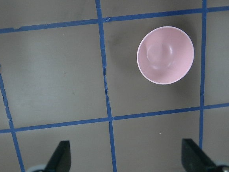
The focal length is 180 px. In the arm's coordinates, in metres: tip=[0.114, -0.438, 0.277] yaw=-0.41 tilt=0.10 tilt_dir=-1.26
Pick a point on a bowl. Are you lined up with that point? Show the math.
Bowl: at (166, 55)
Spot straight below the gripper: (109, 81)
Error right in the image ~ 0.133 m
Error up in the image ~ 0.059 m
Image right, in the arm's axes = (cos(yaw), sin(yaw)) = (cos(-0.41), sin(-0.41)) = (0.917, -0.399)
Image up, in the arm's axes = (-sin(yaw), cos(yaw)) = (0.399, 0.917)
Move = error right * image right + error up * image up = 0.133 * (0.917, -0.399) + 0.059 * (0.399, 0.917) = (0.146, 0.001) m
Goal = tip + move = (0.114, -0.438) + (0.146, 0.001) = (0.260, -0.437) m
Length of the move = sqrt(0.146**2 + 0.001**2) = 0.146 m
Lined up (within 0.02 m)? 0.146 >= 0.02, so no
